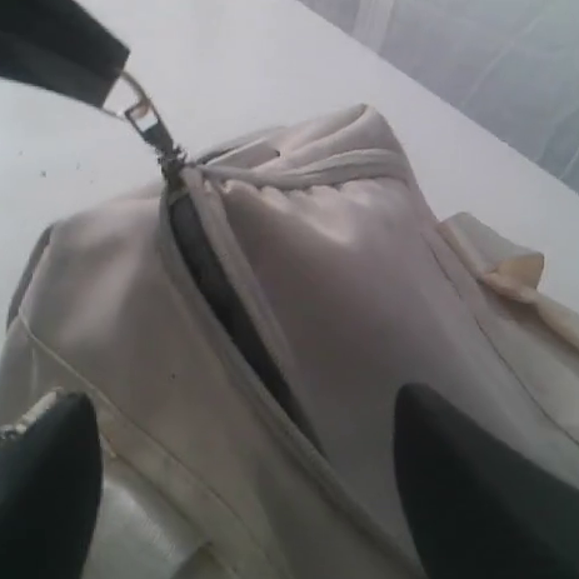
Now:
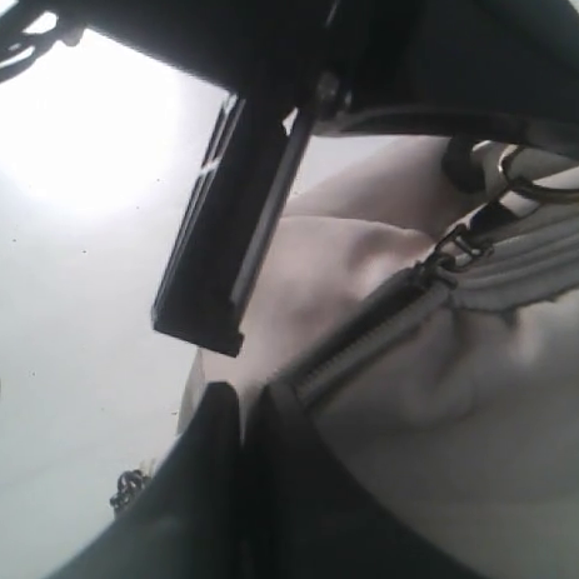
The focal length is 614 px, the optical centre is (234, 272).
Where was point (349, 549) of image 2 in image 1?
on the gripper
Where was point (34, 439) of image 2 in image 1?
out of view
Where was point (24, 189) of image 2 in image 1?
out of view
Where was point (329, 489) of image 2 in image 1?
on the gripper
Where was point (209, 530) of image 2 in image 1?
on the gripper
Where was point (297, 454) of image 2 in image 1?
on the gripper
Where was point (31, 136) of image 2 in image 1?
out of view
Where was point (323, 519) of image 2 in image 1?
on the gripper
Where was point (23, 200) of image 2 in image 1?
out of view
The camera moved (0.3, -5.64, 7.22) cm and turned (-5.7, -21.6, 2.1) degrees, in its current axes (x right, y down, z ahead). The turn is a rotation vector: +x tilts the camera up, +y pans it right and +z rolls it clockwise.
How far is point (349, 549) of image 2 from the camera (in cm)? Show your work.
In image 1: it moves with the camera, so can't triangulate
Depth by eye ~ 6.7 cm
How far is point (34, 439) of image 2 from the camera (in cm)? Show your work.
In image 1: out of view, so can't triangulate
Depth by eye ~ 34.4 cm
